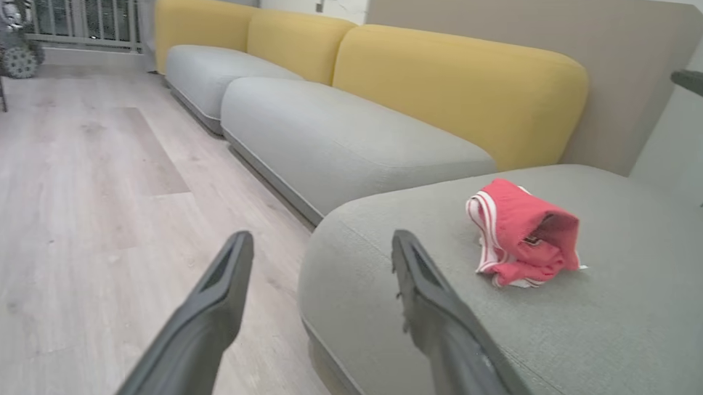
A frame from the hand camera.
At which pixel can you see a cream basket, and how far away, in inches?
Not in frame.
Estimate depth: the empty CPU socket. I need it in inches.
Not in view.
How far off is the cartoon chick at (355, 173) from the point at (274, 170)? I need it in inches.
Can't see any cartoon chick.
